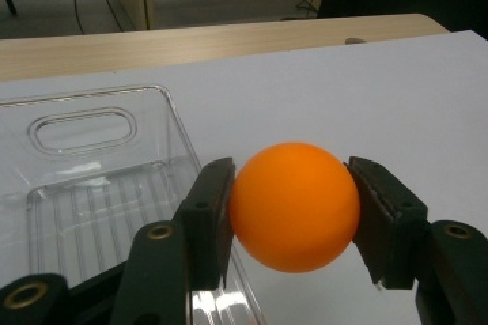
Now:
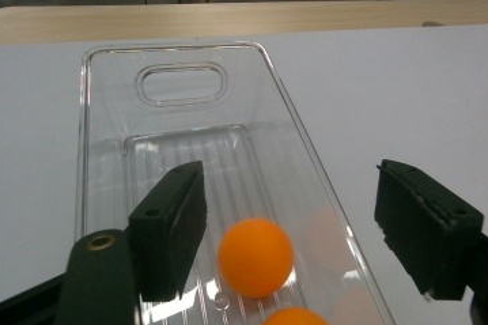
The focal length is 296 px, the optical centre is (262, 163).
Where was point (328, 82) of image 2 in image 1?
[252, 107]
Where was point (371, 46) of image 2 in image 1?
[295, 68]
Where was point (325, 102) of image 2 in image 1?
[249, 129]
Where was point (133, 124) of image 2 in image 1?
[37, 174]
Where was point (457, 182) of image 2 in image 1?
hidden
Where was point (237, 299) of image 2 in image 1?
out of view
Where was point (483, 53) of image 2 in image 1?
[398, 68]
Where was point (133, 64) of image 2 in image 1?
[21, 117]
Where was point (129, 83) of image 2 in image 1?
[21, 136]
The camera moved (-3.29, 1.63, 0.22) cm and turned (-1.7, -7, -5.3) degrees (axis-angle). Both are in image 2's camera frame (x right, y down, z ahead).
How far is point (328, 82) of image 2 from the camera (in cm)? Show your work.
In image 1: (252, 107)
Lens distortion: small
With the camera's turn undone = (252, 107) rotated by (1.7, 7, 5.3) degrees = (294, 99)
Disparity in x = 294 - 328 = -34 px
Pixels from centre = 294 - 262 = 32 px
Depth = (focal length * move right - pixels from centre * move ahead) / disparity = (296 * (-3.29) - 32 * 0.22) / (-34) = (-973.84 - 7.04) / (-34) = -980.88 / (-34) = 28.8 cm
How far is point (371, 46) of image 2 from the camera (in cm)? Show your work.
In image 1: (295, 68)
Lens distortion: small
With the camera's turn undone = (295, 68) rotated by (1.7, 7, 5.3) degrees = (342, 61)
Disparity in x = 342 - 371 = -29 px
Pixels from centre = 342 - 262 = 80 px
Depth = (focal length * move right - pixels from centre * move ahead) / disparity = (296 * (-3.29) - 80 * 0.22) / (-29) = (-973.84 - 17.6) / (-29) = -991.44 / (-29) = 34.2 cm
